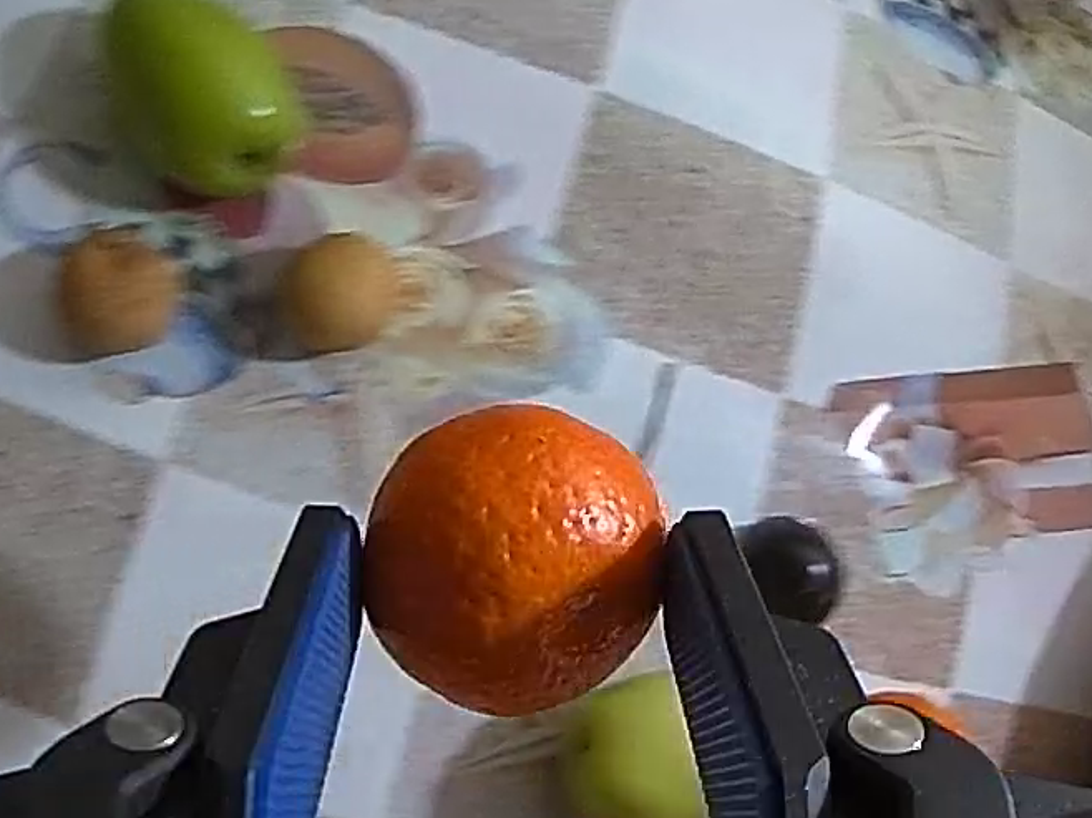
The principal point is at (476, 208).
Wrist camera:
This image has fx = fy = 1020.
in camera coordinates (x right, y down, z forward), what is the position of the small green apple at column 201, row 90? use cm. (-6.2, -3.7, 20.4)
